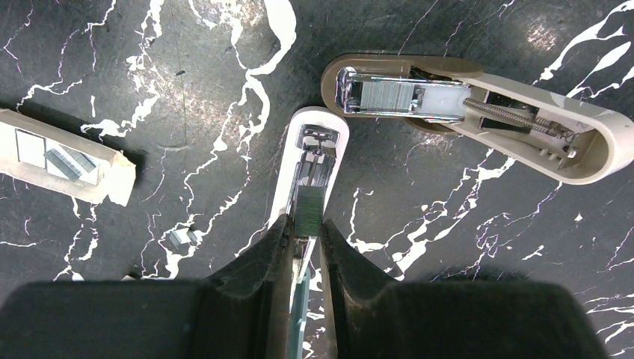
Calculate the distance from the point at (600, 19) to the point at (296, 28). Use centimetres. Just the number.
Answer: 13.0
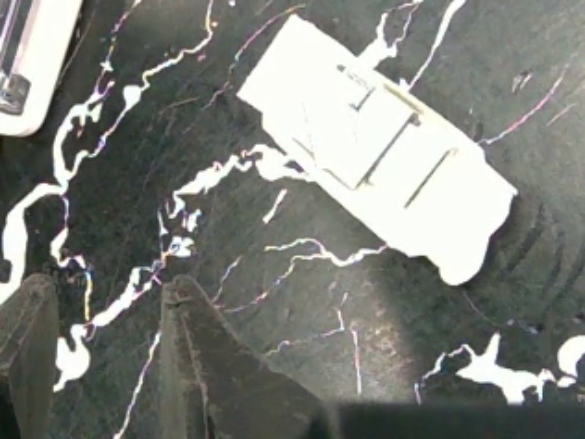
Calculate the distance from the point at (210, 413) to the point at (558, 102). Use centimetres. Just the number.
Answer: 15.5
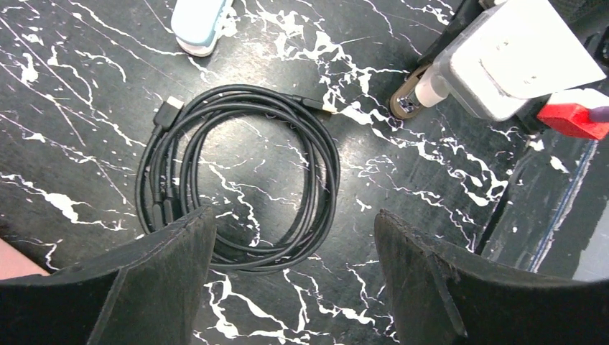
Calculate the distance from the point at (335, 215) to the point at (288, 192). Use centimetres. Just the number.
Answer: 4.8
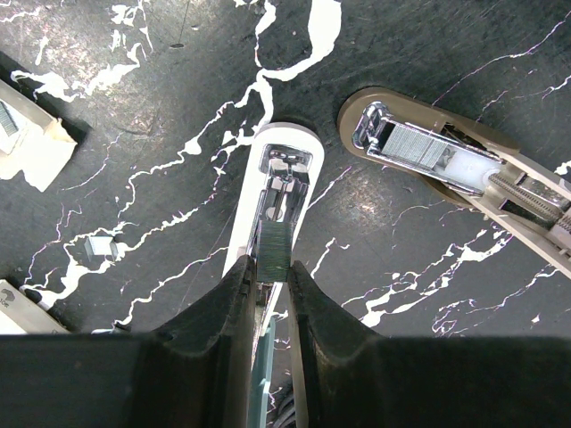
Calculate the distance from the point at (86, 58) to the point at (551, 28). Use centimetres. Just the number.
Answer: 17.0
